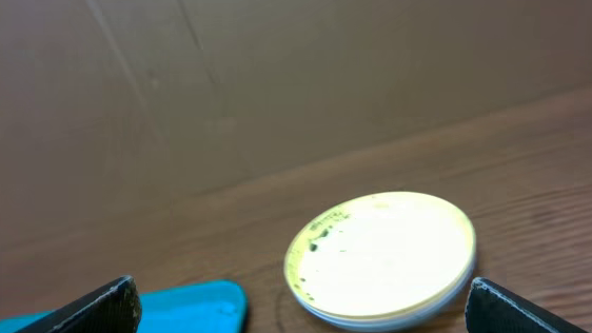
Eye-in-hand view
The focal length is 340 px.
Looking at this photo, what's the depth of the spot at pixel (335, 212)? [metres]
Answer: 0.418 metres
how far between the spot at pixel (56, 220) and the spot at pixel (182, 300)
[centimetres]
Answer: 50.9 centimetres
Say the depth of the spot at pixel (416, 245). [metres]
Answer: 0.341 metres
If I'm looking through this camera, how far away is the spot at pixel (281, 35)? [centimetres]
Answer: 54.3 centimetres
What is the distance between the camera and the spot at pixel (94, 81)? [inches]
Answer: 23.2 inches
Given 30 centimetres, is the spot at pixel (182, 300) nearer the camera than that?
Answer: no
